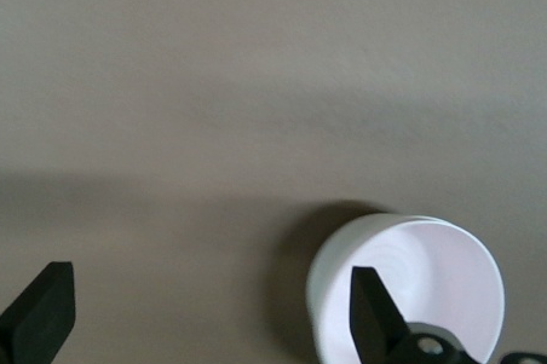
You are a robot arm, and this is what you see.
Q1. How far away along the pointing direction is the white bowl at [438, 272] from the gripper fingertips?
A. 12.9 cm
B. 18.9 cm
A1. A

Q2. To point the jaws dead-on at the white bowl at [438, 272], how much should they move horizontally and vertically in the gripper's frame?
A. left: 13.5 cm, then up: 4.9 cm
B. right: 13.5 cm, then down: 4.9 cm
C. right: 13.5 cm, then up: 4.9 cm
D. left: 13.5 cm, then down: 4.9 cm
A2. B

